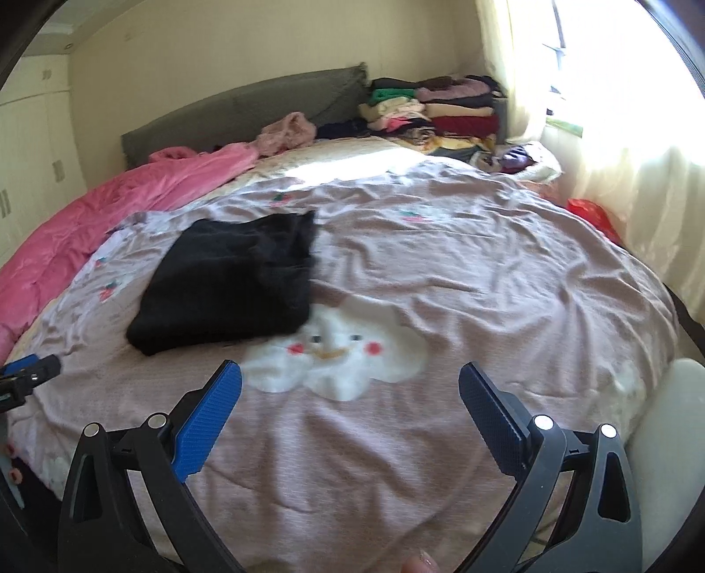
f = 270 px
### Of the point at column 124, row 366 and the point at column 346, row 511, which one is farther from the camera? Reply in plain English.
Comparing how far the point at column 346, row 511 and the point at column 124, row 366 are from the camera, the farther is the point at column 124, row 366.

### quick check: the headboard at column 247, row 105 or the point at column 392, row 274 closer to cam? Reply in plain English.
Of the headboard at column 247, row 105 and the point at column 392, row 274, the camera is closer to the point at column 392, row 274.

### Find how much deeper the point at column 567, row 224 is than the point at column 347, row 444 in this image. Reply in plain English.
The range offset of the point at column 567, row 224 beyond the point at column 347, row 444 is 168 millimeters.

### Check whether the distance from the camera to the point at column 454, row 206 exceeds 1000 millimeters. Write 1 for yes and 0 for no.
0

